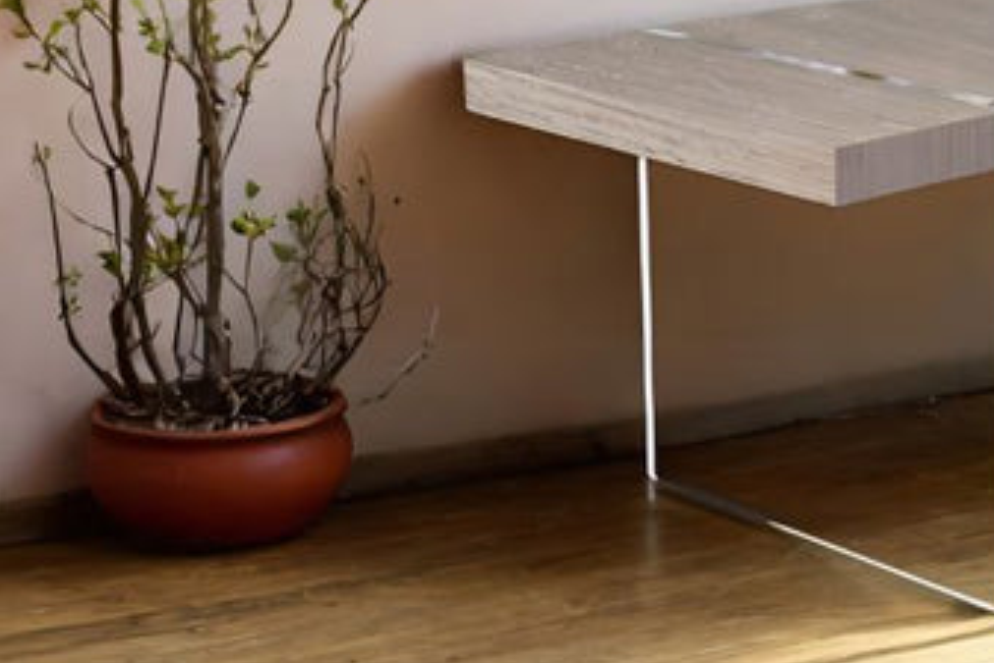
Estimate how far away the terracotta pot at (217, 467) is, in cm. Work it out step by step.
Edge pixels: (83, 470), (352, 462)
Physical span ≈ 30.2 cm
Apparent span = √((352 - 83)² + (470 - 462)²) = 269 px
Focal length ≈ 2740 px
Depth = focal length × physical span / apparent span = 2740 × 30.2 / 269 = 307.6 cm
